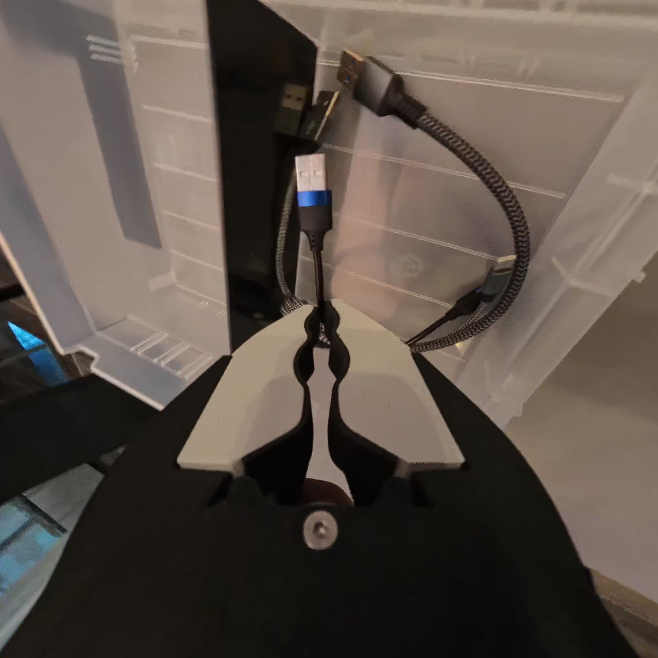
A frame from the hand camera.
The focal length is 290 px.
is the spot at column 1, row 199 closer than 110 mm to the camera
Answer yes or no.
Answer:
no
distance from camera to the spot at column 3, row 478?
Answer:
around 695 mm
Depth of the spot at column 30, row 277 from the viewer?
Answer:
around 181 mm
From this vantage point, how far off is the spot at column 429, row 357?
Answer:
around 206 mm
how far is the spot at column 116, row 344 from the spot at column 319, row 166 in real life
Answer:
around 210 mm
